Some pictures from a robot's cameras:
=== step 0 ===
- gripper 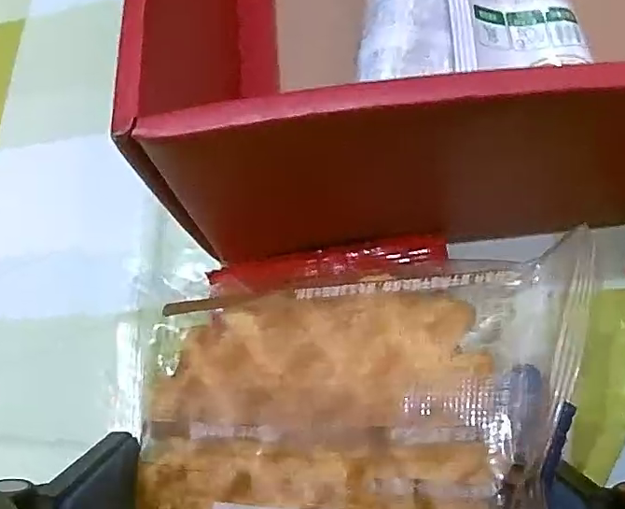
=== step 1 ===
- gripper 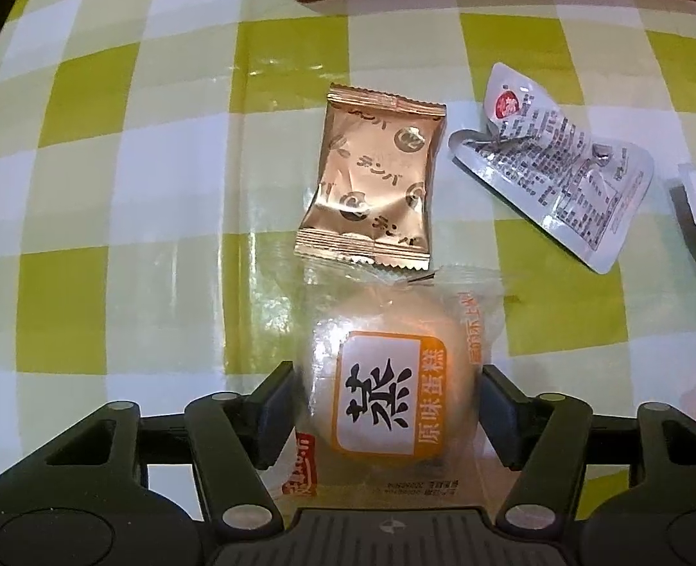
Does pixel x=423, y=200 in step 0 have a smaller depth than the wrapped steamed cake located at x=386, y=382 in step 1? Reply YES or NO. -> NO
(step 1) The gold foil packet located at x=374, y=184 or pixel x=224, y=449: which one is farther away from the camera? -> the gold foil packet located at x=374, y=184
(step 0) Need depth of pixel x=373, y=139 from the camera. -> 5.0 inches
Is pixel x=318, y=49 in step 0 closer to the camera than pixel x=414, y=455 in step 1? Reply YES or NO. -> NO
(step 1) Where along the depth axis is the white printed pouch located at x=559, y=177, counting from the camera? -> 7.0 inches
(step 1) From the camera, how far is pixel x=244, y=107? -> 7.9 inches
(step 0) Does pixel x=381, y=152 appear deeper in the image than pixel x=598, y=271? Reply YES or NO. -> NO
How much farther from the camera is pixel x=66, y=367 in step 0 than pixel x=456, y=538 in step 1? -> 4.9 inches
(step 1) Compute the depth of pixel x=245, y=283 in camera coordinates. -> 7.3 inches
